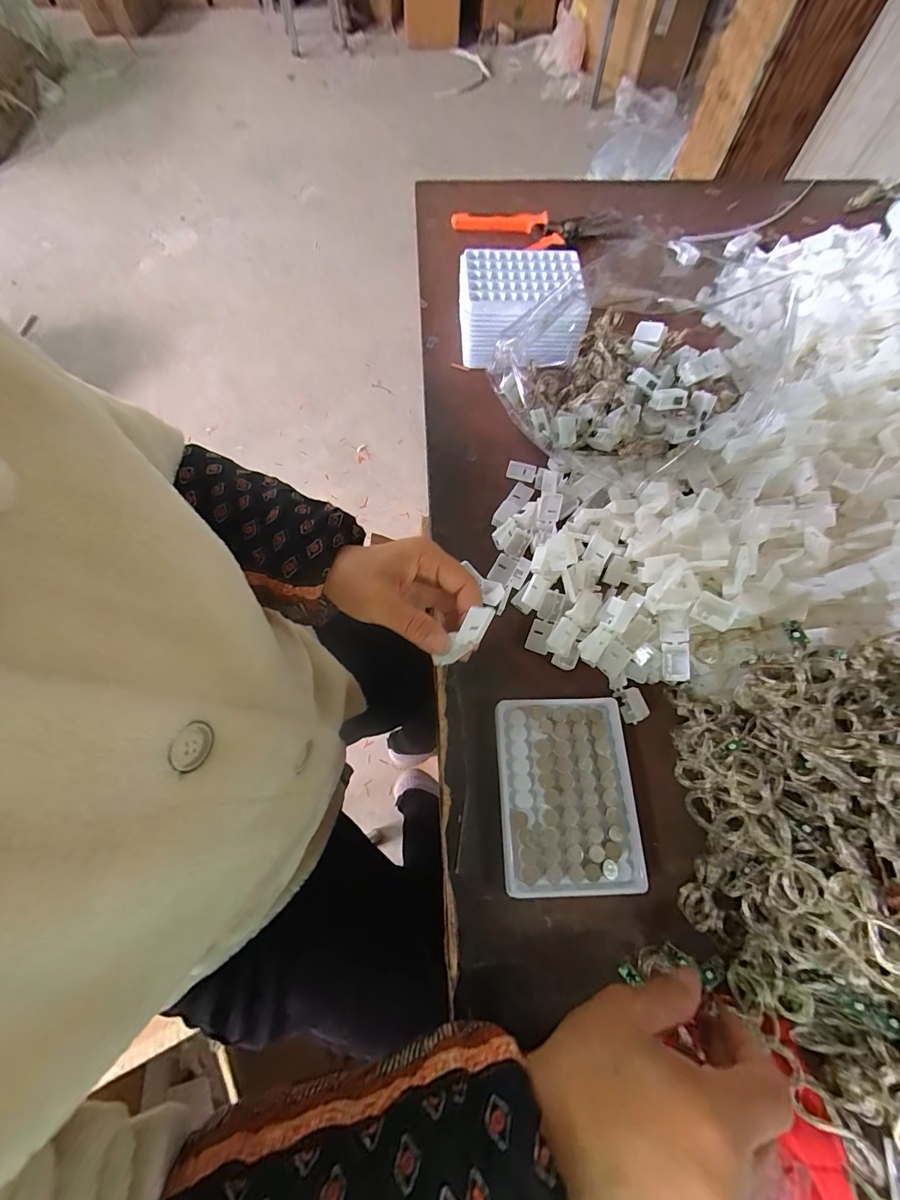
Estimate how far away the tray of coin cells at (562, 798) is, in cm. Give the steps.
Opposite edges: (570, 698), (570, 898)
Physical size ≈ 14.8 cm
Size in the image = 898 - 698 = 200 px
Focal length ≈ 420 px
Distance from the camera = focal length × physical size / size in the image = 420 × 14.8 / 200 = 31.1 cm
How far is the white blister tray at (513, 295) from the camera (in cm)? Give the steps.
Opposite edges: (458, 314), (585, 314)
Physical size ≈ 13.9 cm
Size in the image = 585 - 458 = 127 px
Distance from the camera = focal length × physical size / size in the image = 420 × 13.9 / 127 = 46.0 cm
